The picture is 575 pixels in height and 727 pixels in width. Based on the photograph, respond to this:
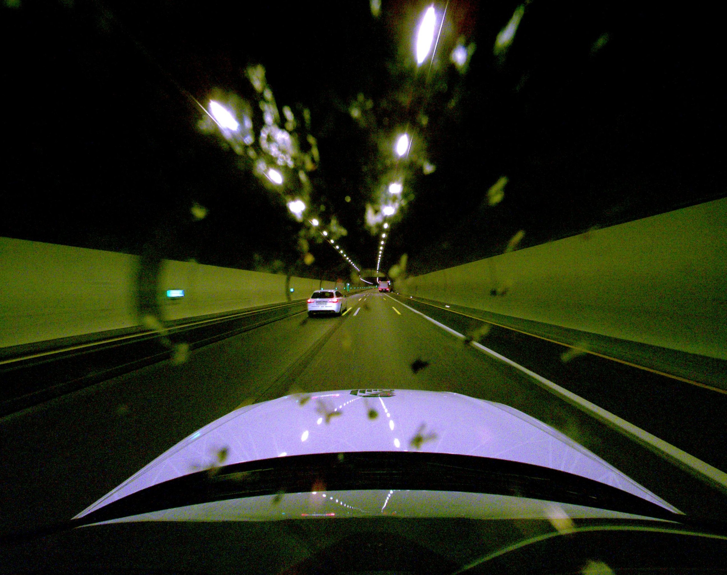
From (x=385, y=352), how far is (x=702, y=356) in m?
6.08

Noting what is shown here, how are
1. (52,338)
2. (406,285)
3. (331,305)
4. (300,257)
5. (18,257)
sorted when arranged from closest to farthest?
(18,257), (52,338), (331,305), (300,257), (406,285)

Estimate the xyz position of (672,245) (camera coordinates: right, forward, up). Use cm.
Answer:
(676, 606, 88)

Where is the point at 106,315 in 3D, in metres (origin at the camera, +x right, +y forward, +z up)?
(-9.83, 10.19, -1.10)

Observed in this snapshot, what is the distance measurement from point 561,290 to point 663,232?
3696mm

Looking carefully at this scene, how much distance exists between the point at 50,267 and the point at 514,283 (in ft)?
57.1

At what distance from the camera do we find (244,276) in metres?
21.4

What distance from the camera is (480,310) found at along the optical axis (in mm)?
15707

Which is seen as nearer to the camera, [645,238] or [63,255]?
[645,238]

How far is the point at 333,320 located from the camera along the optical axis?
13.0m

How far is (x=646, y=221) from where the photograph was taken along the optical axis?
6.49m

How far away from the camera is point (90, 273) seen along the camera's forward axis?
9.74 meters

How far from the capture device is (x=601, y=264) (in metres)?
7.94

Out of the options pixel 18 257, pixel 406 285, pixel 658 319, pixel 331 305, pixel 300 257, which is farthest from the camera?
pixel 406 285

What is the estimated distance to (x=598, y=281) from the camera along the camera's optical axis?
26.6 feet

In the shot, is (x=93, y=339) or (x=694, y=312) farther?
(x=93, y=339)

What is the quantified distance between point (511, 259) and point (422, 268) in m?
21.5

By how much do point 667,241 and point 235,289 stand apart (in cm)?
2173

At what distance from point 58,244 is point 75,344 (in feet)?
11.1

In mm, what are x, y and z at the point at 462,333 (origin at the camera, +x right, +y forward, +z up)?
(3006, 8729, -1511)

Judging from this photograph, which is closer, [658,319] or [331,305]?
[658,319]

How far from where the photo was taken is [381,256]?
51851 millimetres

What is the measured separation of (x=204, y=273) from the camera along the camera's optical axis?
641 inches
